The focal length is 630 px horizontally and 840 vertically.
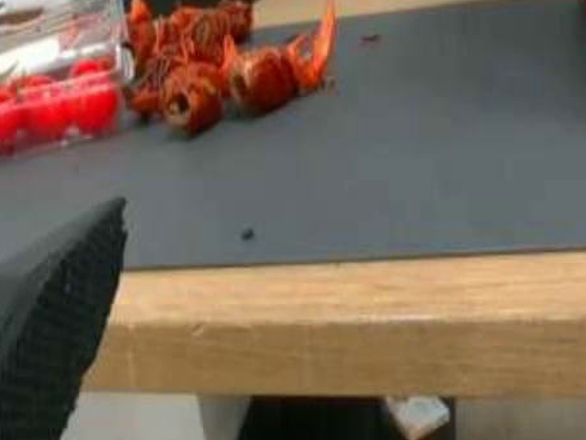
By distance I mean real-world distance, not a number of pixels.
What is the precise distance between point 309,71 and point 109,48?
0.156 m

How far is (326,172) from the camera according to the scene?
0.953ft

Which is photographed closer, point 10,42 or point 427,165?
point 427,165

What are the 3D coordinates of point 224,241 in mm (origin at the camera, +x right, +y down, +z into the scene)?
(-26, 6, 252)

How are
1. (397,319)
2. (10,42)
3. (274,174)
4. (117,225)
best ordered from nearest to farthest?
(117,225) → (397,319) → (274,174) → (10,42)

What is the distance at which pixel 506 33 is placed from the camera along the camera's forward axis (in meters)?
0.447

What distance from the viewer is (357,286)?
21.1 centimetres

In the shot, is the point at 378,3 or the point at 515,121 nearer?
the point at 515,121

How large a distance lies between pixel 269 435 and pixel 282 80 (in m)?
0.975

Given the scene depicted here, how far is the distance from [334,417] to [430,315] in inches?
44.29

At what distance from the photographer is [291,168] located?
11.93 inches

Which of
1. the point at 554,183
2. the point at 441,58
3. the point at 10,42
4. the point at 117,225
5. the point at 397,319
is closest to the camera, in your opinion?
the point at 117,225

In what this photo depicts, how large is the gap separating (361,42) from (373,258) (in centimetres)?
29.9

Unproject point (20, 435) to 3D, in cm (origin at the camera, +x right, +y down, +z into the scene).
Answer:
(-3.5, 2.1, 8.4)

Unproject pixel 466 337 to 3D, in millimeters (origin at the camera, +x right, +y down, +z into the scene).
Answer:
(53, 27, 188)

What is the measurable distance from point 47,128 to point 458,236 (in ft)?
0.896

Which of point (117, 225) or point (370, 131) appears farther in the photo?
point (370, 131)

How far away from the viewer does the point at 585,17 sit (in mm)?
449

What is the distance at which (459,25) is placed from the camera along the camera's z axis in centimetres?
49.5

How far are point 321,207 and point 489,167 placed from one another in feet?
0.242

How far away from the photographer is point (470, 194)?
0.248 m

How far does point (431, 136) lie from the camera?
0.999 ft

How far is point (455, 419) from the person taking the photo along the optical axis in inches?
51.99
